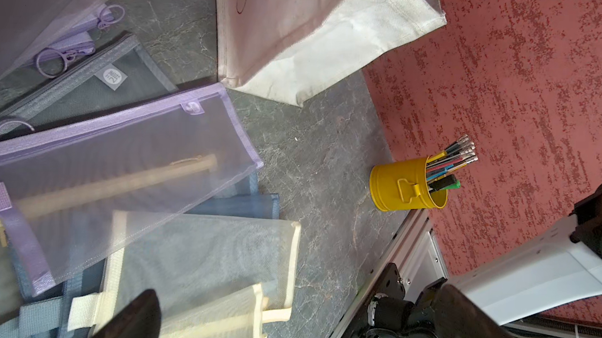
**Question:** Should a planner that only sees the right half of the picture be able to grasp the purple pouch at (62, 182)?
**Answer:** no

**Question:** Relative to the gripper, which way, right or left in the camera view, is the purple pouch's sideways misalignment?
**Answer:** left

